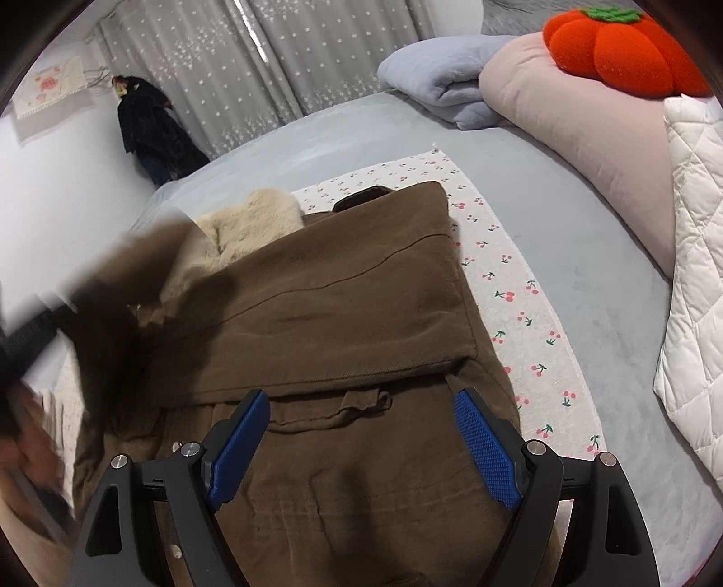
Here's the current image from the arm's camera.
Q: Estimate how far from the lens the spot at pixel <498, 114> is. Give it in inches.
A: 17.3 in.
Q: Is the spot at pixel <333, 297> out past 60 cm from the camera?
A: No.
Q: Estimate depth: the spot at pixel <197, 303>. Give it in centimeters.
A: 31.4 cm.
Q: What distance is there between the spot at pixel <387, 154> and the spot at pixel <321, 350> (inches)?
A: 18.3 in.
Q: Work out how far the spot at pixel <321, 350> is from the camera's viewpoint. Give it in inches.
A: 8.7 in.
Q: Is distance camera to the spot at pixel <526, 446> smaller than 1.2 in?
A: No.
